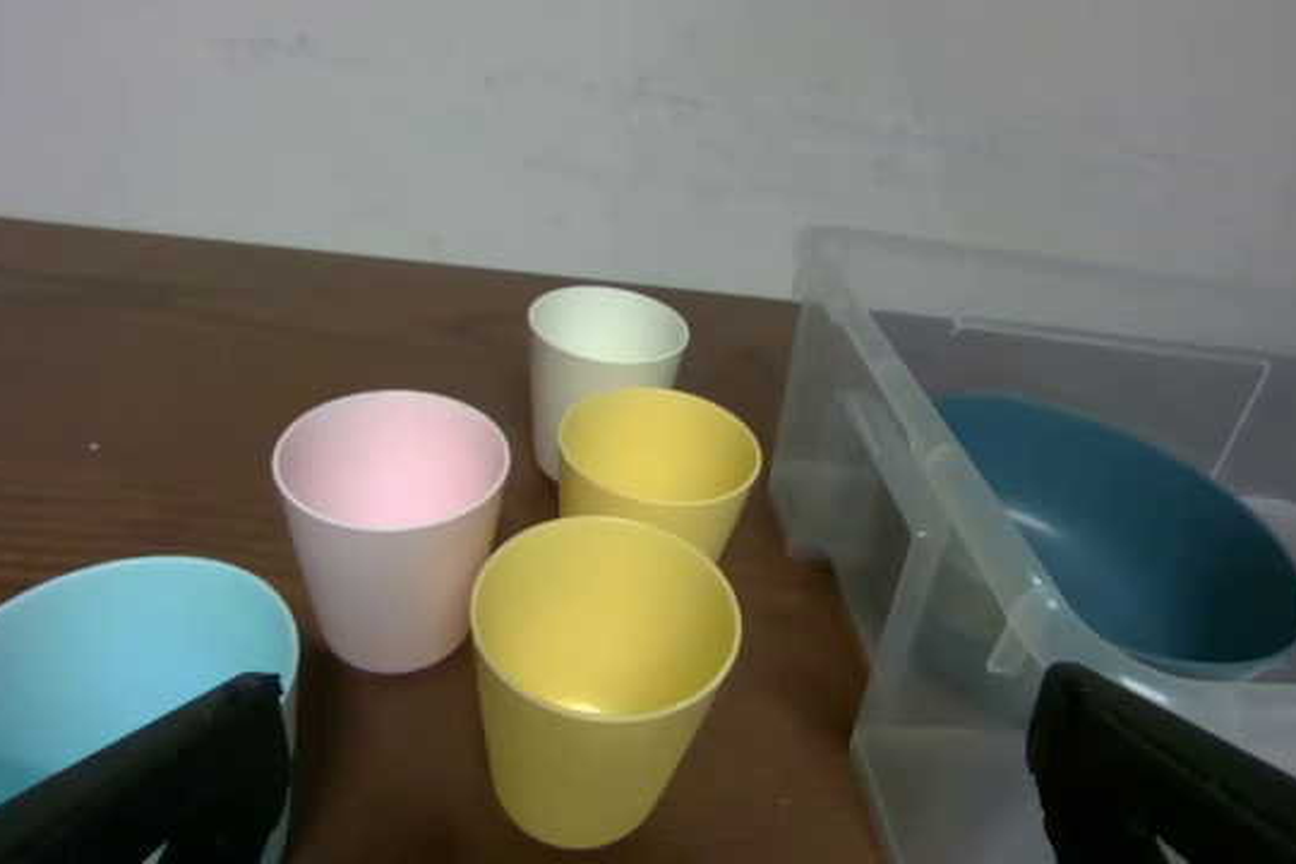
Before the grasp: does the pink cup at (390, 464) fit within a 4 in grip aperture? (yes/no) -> Yes.
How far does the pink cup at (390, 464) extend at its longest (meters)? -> 0.098 m.
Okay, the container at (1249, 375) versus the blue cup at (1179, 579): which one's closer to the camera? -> The blue cup.
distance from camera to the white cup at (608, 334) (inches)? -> 15.3 in.
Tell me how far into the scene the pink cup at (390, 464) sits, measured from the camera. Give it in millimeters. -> 295 mm.
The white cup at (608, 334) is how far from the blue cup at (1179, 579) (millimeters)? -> 279 mm.
